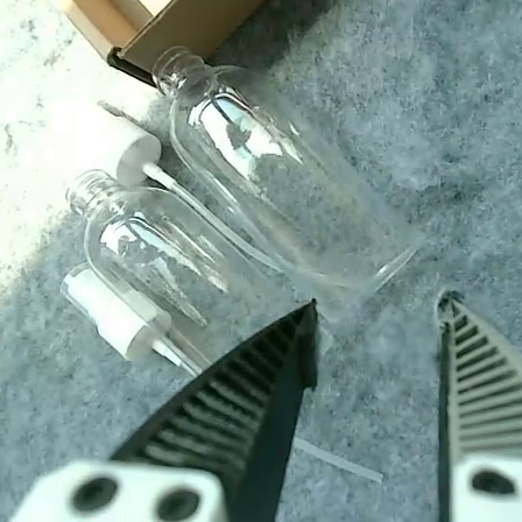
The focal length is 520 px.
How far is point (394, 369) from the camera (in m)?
0.196
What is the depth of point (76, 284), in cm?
21.1
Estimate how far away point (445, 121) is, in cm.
19.0
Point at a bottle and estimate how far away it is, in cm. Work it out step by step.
Position in the image: (287, 189)
Edges: (155, 66), (383, 282)
Size in the image = √((383 − 155)² + (282 − 66)²) = 314 px
Actual size ≈ 11.2 cm
Distance from the camera = focal length × actual size / size in the image = 520 × 11.2 / 314 = 18.5 cm
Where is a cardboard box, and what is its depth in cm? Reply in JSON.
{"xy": [136, 9], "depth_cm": 21.3}
